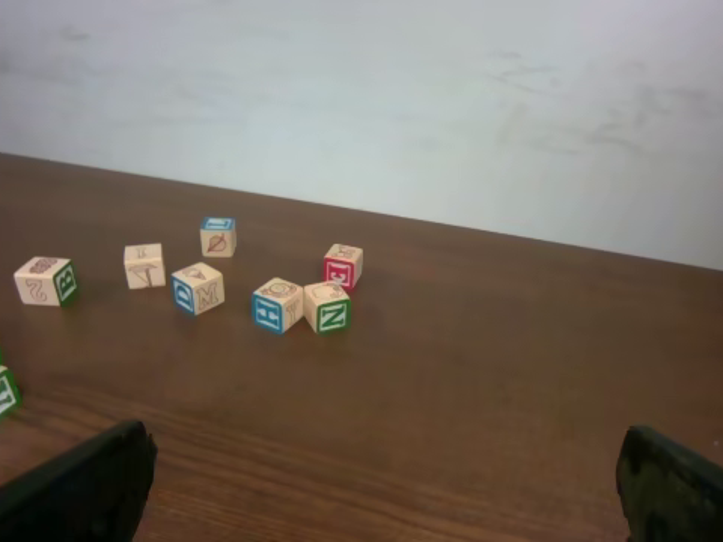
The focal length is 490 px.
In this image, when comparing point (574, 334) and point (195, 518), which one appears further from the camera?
point (574, 334)

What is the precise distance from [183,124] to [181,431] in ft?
1.493

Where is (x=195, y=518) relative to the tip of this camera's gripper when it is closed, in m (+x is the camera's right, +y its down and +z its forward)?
(-0.092, 0.097, 0.167)

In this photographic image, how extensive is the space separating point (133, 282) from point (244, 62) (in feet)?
0.984

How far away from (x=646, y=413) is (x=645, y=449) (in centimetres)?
31.5

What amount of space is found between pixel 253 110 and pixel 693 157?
508 millimetres

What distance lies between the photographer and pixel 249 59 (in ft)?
1.899

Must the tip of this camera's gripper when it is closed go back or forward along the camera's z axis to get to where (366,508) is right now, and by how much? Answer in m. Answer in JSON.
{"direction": "forward", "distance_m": 0.176}

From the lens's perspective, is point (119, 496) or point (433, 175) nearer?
point (119, 496)

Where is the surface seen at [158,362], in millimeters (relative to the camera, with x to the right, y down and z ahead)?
(-149, 67, 366)

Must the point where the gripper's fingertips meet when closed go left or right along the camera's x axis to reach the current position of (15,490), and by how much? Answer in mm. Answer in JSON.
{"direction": "left", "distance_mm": 50}

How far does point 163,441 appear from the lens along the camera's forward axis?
303mm

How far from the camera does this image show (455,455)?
306 millimetres

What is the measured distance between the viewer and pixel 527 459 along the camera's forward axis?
30.6cm

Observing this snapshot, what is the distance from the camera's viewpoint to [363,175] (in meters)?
0.615

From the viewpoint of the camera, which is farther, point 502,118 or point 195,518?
point 502,118

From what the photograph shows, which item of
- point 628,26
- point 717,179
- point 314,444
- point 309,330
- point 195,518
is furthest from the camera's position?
point 717,179

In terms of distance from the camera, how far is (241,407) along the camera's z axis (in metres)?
0.331

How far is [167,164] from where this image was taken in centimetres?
67.7

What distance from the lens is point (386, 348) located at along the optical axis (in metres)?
0.396

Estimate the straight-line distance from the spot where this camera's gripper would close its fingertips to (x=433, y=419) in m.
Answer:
0.251

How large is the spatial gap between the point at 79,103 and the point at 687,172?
0.758 m

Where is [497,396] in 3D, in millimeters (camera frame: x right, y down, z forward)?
(100, 92, 353)

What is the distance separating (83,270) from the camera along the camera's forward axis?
0.472 m

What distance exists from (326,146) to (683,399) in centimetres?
45.7

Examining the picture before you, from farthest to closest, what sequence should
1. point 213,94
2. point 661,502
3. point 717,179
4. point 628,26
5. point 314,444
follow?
1. point 213,94
2. point 717,179
3. point 628,26
4. point 314,444
5. point 661,502

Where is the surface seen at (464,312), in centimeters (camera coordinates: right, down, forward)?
(9.6, 3.8, 45.0)
